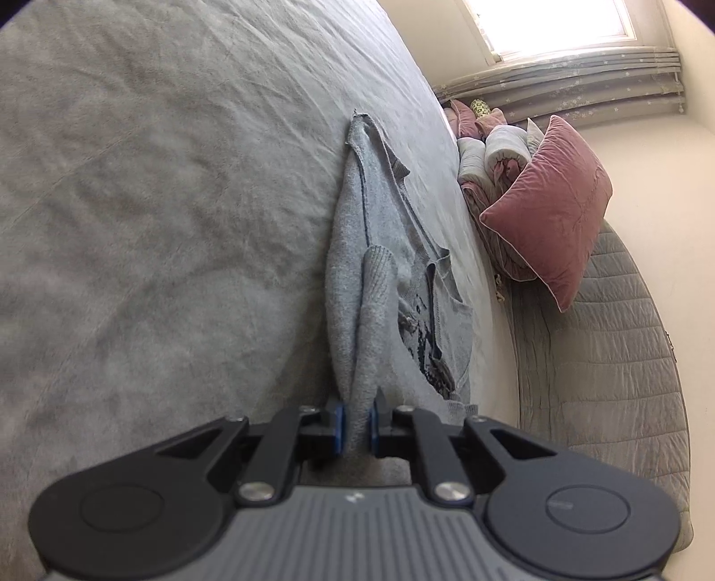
Which is at less depth: the pink velvet cushion seen at column 554, row 205 or the grey bed cover seen at column 156, row 201?
=> the grey bed cover
What distance separates the grey knit sweater seen at column 357, row 250 from the camera in metres? Round it.
=> 0.22m
Need depth of the surface at column 128, row 93 from the camera. In metres, please. Round it.
=> 0.10m
